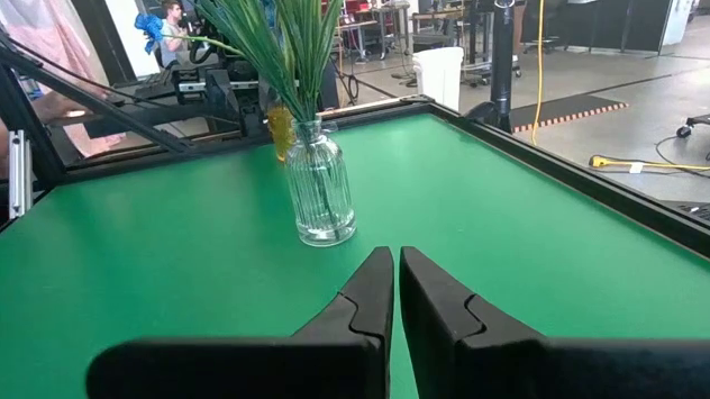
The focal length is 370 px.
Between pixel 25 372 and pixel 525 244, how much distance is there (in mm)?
432

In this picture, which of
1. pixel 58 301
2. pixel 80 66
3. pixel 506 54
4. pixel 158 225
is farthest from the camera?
pixel 80 66

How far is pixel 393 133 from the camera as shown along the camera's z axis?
694 millimetres

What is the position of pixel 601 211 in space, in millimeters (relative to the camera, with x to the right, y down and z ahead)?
(263, 13, 382)

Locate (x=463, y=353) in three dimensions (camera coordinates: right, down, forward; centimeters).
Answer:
(1.7, 2.4, 5.5)

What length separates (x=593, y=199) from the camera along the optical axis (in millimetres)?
405

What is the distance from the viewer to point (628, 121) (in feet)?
10.010

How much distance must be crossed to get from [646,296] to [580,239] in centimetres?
8.0

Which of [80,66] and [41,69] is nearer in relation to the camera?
[41,69]

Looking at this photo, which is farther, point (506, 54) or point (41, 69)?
point (506, 54)

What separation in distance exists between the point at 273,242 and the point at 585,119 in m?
3.648

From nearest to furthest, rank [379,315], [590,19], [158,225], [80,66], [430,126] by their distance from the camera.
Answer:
[379,315], [158,225], [430,126], [80,66], [590,19]

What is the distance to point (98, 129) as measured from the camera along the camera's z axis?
0.717 metres

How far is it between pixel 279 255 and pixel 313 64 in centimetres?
19.2

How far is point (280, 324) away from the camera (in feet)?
0.972

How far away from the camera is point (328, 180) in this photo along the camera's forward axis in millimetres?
368

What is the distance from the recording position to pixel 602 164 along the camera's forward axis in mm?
2419

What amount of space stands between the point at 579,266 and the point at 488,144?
0.312 meters

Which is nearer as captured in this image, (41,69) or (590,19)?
(41,69)

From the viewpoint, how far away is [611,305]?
10.67 inches

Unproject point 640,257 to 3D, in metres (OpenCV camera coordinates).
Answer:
(0.251, 0.051, 0.313)

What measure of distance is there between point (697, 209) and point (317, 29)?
3.148ft

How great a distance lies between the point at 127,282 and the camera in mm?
366
